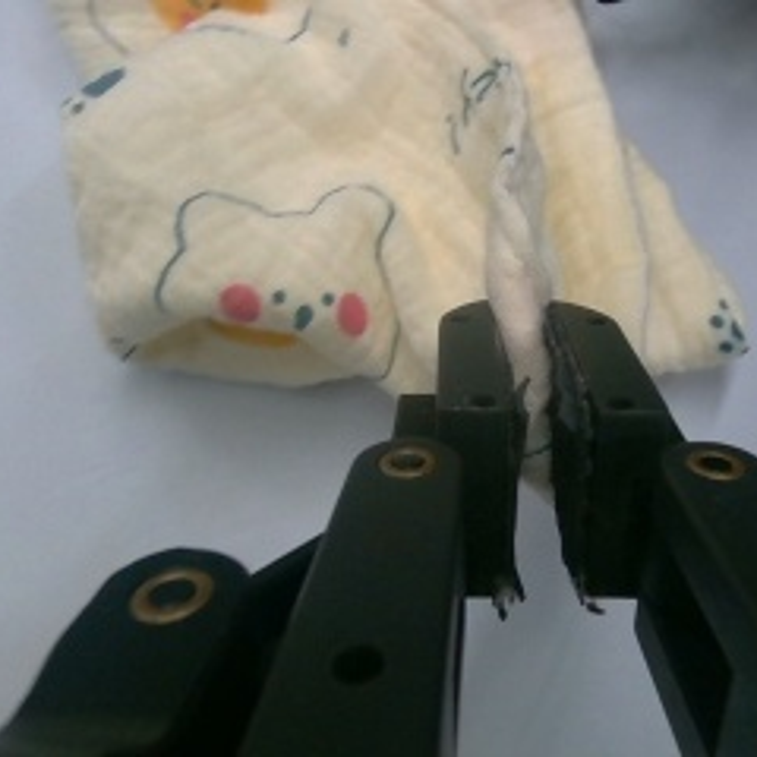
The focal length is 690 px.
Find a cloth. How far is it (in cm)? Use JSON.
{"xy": [351, 165], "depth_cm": 14.6}
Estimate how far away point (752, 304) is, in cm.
20.0
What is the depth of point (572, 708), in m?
0.16
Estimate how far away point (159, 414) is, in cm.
17.1
